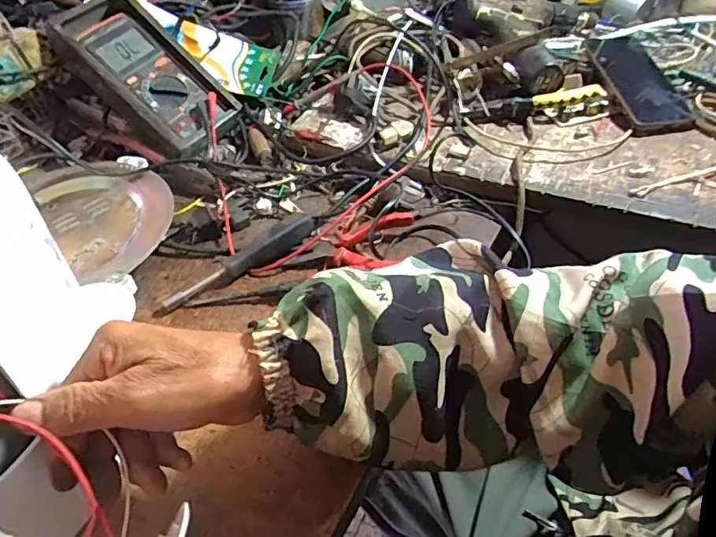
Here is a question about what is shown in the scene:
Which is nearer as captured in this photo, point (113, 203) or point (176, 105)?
point (113, 203)

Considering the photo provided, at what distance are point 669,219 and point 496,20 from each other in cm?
36.4

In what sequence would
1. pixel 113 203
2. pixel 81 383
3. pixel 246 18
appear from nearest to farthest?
pixel 81 383 < pixel 113 203 < pixel 246 18

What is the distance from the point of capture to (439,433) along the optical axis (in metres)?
0.353

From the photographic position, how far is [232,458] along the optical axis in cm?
38.4

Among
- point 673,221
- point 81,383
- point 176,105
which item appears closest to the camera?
point 81,383

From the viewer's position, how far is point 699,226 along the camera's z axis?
50.9 centimetres

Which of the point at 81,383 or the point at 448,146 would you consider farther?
the point at 448,146

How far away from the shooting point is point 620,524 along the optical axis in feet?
1.725

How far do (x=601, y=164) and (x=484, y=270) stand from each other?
0.275 m

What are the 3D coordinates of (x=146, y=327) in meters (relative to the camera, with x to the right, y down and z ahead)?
(-0.117, 0.033, 0.296)

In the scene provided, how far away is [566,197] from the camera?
1.810 feet

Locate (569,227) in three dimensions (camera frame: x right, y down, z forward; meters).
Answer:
(0.224, -0.043, 0.566)

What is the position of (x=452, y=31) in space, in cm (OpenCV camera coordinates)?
(13.2, -33.1, 74.2)

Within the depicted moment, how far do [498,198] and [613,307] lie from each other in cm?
24.6

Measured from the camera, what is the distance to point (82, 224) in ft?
1.858

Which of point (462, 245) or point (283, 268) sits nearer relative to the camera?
point (462, 245)

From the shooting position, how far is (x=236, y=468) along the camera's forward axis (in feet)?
1.247

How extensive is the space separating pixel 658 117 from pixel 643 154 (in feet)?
0.254

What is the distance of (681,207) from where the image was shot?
0.523 m

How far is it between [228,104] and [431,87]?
0.279 metres

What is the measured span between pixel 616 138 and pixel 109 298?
0.557 metres

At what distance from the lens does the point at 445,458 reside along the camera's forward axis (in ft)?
1.183
